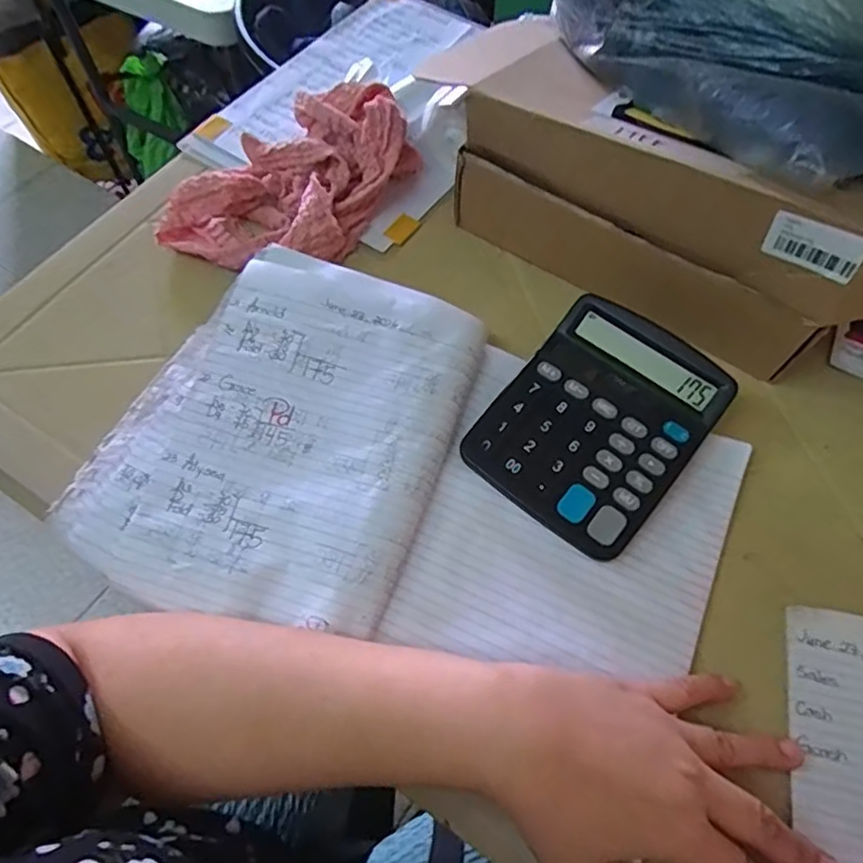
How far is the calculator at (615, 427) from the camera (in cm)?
40.2
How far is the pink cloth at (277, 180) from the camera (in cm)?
48.5
